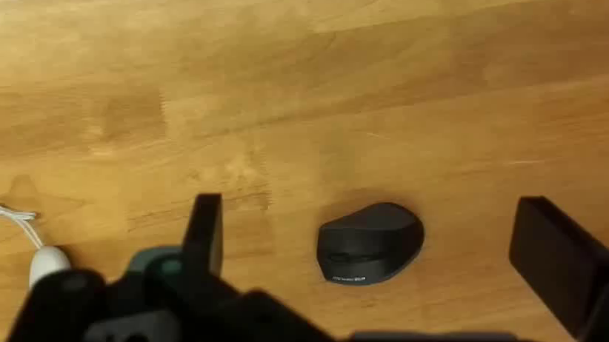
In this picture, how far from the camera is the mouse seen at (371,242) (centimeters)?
49.8 cm.
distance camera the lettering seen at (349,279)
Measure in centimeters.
50.6 cm.
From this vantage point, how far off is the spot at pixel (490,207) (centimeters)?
54.4 cm.
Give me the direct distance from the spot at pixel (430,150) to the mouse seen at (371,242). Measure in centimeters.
10.7 cm.
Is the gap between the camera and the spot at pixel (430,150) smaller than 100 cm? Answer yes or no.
Yes.
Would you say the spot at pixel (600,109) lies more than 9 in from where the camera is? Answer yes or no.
Yes.
